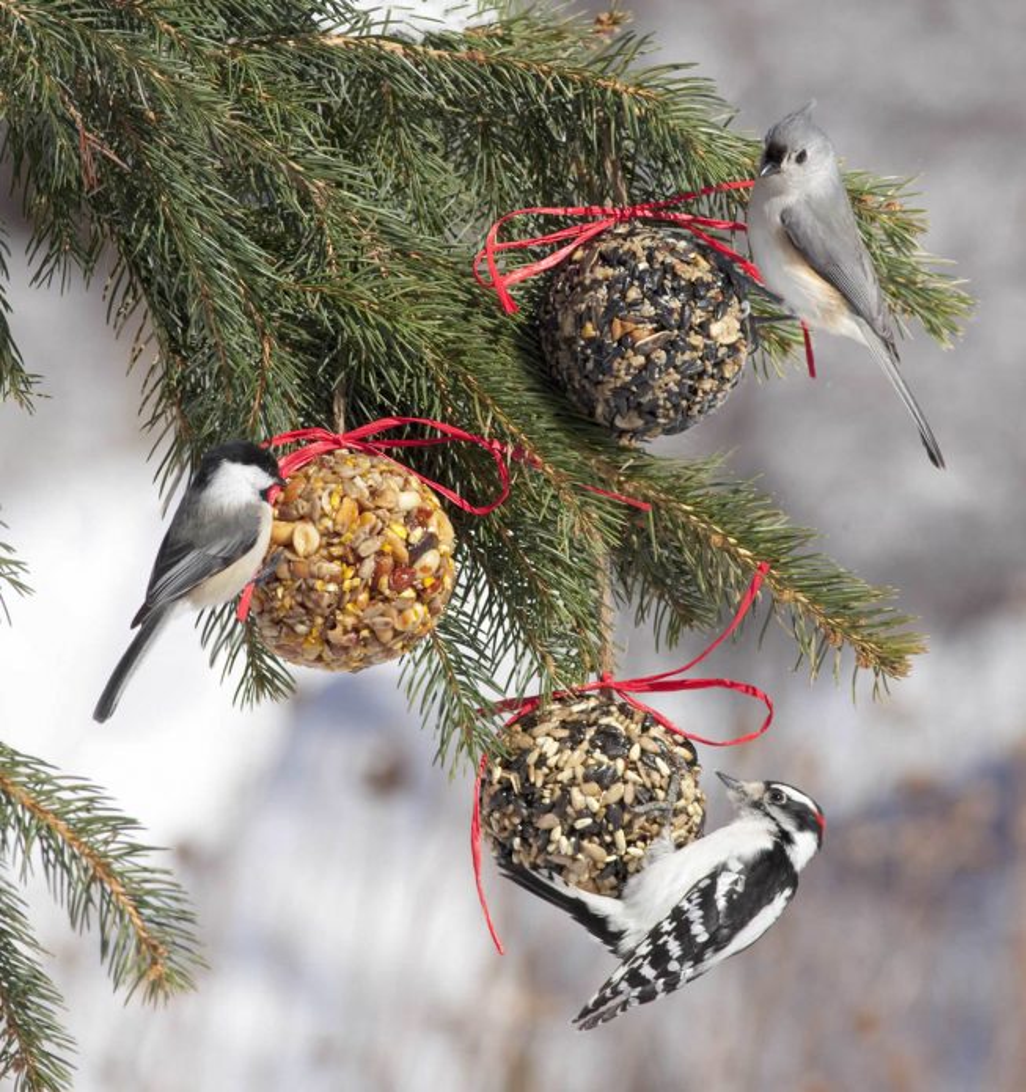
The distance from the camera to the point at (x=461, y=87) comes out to 34 in.
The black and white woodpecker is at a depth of 34 in.
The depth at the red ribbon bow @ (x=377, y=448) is 31 in.
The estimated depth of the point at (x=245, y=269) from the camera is 30 in.
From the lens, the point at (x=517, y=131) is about 35 in away.
